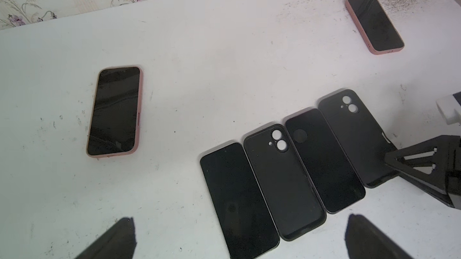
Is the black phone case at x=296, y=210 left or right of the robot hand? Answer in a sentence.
To grasp the black phone case at x=296, y=210, the jaws have to slide right.
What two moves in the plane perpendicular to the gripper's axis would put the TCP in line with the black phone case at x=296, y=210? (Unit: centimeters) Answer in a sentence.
To center the black phone case at x=296, y=210 on the tool axis, the gripper moves 7.8 centimeters to the right and 17.9 centimeters down.
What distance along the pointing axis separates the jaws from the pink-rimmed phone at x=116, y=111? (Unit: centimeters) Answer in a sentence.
Counting only the direction the gripper points, the pink-rimmed phone at x=116, y=111 is ahead of the jaw tips by 25.3 centimeters.
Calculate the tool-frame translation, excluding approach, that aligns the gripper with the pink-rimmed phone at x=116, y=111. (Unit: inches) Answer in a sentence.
The in-plane displacement from the gripper axis to the pink-rimmed phone at x=116, y=111 amounts to 8.2 inches to the left and 3.2 inches down.
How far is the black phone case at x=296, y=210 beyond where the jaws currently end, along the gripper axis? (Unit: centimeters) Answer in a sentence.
The gripper's remaining advance to be level with the black phone case at x=296, y=210 is 15.2 centimeters.
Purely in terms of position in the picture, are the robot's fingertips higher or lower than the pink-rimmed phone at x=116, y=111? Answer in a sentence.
In the picture, the robot's fingertips appear lower than the pink-rimmed phone at x=116, y=111.
